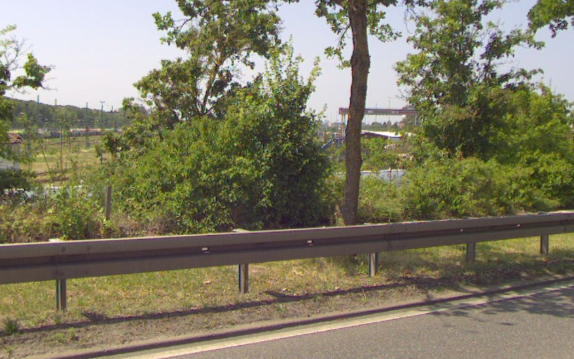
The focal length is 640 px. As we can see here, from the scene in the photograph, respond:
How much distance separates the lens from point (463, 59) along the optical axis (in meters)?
20.2

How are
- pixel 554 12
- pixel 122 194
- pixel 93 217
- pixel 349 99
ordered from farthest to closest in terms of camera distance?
1. pixel 554 12
2. pixel 122 194
3. pixel 93 217
4. pixel 349 99

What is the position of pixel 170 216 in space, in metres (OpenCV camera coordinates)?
(-1.92, 0.59, 10.45)

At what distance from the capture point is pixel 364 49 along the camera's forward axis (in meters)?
8.40

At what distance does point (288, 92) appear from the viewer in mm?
12111

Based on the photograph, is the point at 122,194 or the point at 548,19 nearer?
the point at 122,194

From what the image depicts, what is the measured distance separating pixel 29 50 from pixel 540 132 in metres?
16.3

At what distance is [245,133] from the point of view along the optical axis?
38.7ft

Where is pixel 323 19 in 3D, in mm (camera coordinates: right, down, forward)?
(561, -2492, 10630)

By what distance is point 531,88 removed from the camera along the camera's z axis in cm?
2522

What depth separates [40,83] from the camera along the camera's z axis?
1283 centimetres

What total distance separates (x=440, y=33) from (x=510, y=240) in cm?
996

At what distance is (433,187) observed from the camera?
15444mm

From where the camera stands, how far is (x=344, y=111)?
852 centimetres

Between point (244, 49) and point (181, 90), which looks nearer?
point (181, 90)

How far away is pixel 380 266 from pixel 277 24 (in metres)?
11.7

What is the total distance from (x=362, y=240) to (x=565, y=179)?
14676mm

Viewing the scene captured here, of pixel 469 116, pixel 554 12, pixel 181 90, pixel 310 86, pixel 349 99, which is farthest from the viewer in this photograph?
pixel 469 116

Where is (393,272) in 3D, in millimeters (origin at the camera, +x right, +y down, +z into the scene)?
(1232, 1066, 8035)

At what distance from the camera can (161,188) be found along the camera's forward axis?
12.9m

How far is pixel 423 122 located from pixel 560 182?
168 inches

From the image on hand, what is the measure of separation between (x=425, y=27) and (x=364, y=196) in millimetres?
9454

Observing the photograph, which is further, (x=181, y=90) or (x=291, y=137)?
(x=181, y=90)
